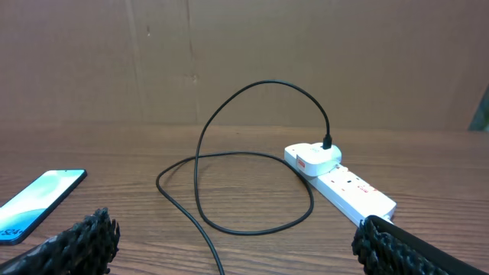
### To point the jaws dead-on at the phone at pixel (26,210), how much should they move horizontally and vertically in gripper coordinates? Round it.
31 cm left and 17 cm down.

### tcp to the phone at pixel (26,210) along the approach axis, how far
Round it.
21 cm.

